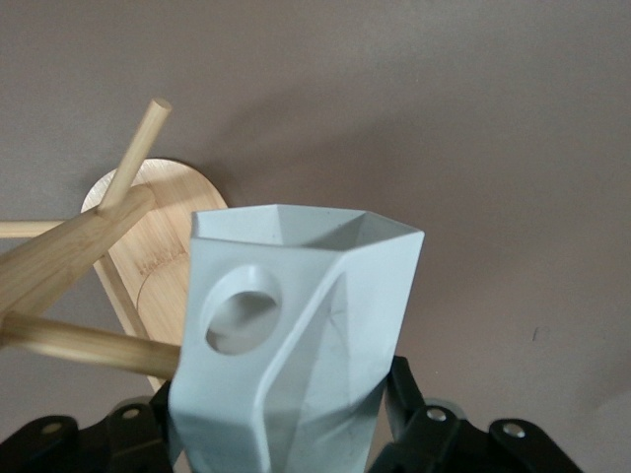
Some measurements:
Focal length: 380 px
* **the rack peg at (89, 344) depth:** 110 millimeters
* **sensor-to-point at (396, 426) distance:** 133 millimeters
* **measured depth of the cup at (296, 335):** 116 millimeters
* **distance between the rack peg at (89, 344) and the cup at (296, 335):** 60 millimeters
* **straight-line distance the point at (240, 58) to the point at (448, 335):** 382 millimeters
